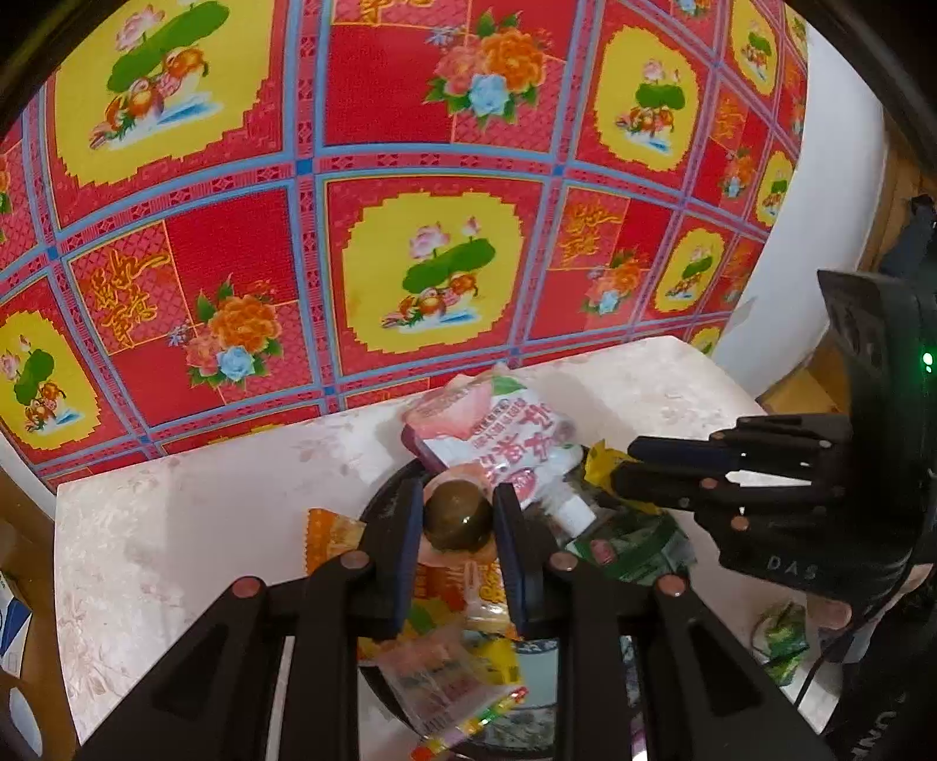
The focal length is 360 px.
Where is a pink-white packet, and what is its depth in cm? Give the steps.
Position in the image: (489, 421)
Edges: (435, 393), (548, 484)
Apparent size = √((548 − 435)² + (484 − 393)²) = 145 px
Real size ≈ 7.2 cm
Depth = focal length × real size / apparent size = 360 × 7.2 / 145 = 17.9 cm
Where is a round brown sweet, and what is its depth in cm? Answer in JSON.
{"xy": [457, 516], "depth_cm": 11.1}
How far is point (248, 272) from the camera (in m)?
0.155
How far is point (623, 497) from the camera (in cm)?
14.5
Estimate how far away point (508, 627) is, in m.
0.127
